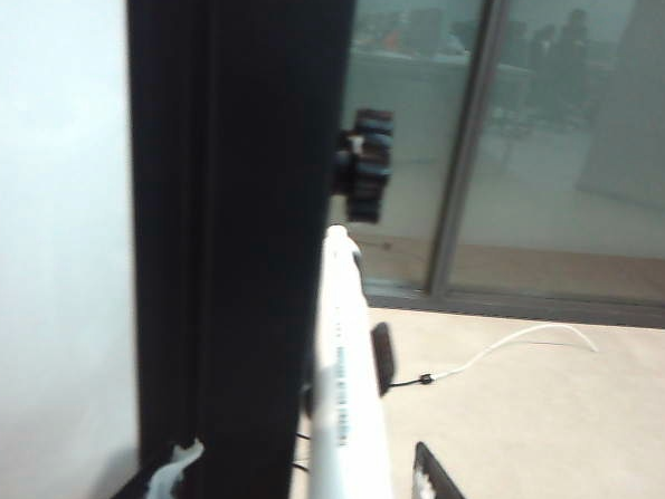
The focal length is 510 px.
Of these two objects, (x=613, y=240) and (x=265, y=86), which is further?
(x=613, y=240)

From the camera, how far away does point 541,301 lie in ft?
5.956

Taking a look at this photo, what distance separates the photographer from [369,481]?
0.084 m

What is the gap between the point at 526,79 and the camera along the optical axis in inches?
57.71

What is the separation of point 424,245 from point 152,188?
1664 millimetres

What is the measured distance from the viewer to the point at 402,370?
5.012 ft

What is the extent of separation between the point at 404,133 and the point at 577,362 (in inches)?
37.08

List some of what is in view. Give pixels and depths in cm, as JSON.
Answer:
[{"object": "white marker pen", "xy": [347, 410], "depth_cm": 9.7}]

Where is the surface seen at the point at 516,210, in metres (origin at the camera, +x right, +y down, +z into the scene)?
(0.606, -0.128, 1.657)

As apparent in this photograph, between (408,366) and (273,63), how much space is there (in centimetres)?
154.1

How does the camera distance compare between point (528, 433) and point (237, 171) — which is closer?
point (237, 171)

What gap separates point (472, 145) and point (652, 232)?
0.726m

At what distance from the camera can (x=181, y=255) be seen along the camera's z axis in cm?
9.2

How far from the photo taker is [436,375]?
1526 mm

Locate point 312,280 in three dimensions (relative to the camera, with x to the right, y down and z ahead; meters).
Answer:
(-0.004, 0.006, 0.090)

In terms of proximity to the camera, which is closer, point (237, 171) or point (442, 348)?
point (237, 171)

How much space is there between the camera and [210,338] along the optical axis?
0.094 meters

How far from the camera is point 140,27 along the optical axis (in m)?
0.080
